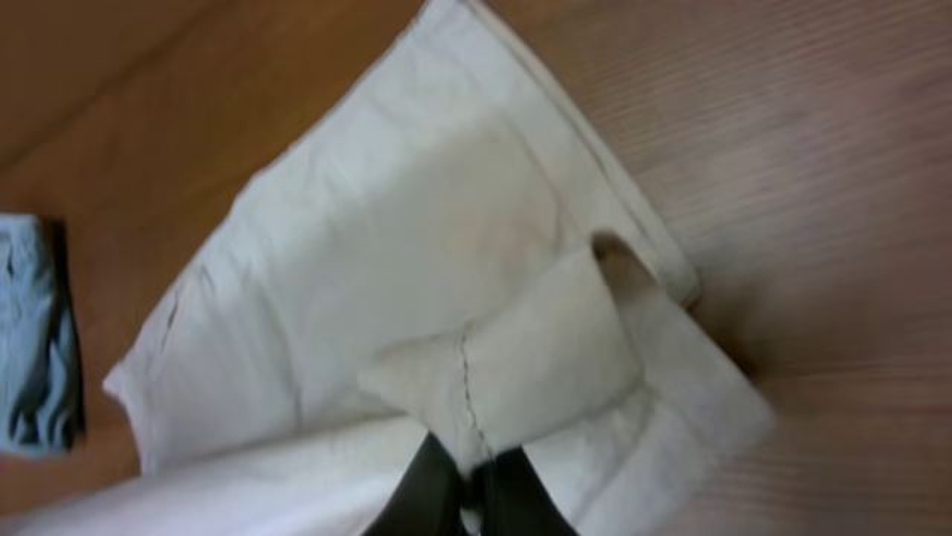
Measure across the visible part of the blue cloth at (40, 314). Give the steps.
Physical size ≈ 27.0 cm
Opposite edges: (40, 221), (40, 454)
Size in the image = 454 - 221 = 233 px
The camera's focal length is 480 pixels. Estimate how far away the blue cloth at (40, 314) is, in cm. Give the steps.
Distance = focal length × physical size / size in the image = 480 × 27.0 / 233 = 55.6 cm
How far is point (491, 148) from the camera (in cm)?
30.2
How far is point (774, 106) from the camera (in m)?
0.230
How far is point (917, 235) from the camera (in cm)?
20.5
